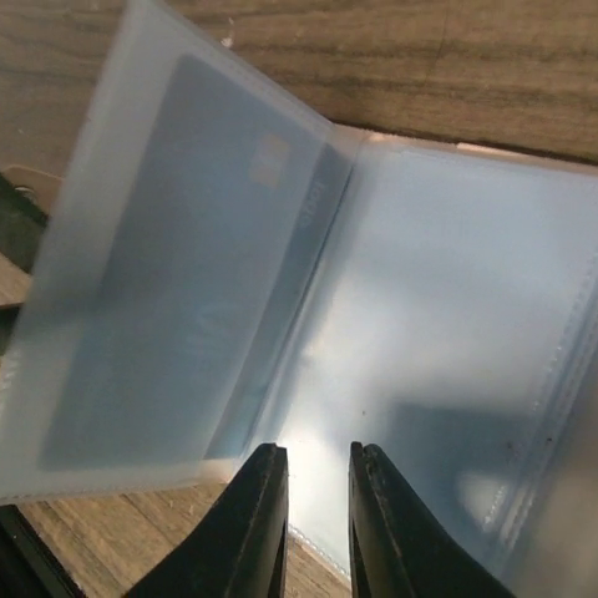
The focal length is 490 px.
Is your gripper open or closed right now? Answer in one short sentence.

My gripper is open, with a gap between its two fingers.

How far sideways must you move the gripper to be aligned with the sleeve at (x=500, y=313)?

Right: 3.6 cm

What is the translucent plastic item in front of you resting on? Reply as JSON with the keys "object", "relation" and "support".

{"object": "translucent plastic item", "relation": "on", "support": "wooden surface"}

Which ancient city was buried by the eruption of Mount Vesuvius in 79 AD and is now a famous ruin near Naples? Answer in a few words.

Pompeii

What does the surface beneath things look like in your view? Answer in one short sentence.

It is a brown surface with a visible wood grain.

